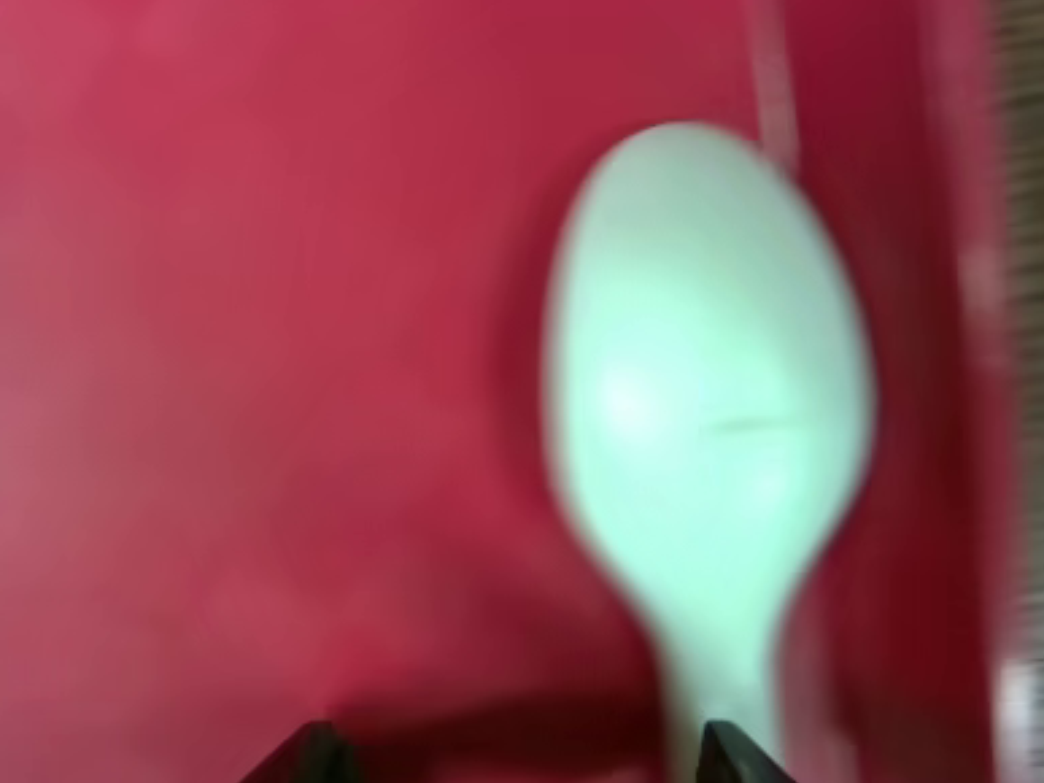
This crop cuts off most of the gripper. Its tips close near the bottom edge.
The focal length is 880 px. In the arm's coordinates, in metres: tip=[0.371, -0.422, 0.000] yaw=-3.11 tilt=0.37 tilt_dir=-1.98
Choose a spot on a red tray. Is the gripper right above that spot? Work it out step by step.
Red tray: pixel (109, 220)
Spot straight below the gripper: (510, 737)
Gap right in the image ≈ -0.041 m
Gap up in the image ≈ 0.057 m
Image right, in the arm's axes = (cos(yaw), sin(yaw)) = (cos(-3.11), sin(-3.11)) = (-1.000, -0.032)
Image up, in the arm's axes = (-sin(yaw), cos(yaw)) = (0.032, -1.000)
Move = gap right * image right + gap up * image up = -0.041 * (-1.000, -0.032) + 0.057 * (0.032, -1.000) = (0.043, -0.056) m
Target = tip + move = (0.371, -0.422) + (0.043, -0.056) = (0.414, -0.478) m
Length of the move = sqrt(0.043^2 + (-0.056)^2) = 0.071 m
Lined up (within 0.02 m)? 0.071 >= 0.02, so no
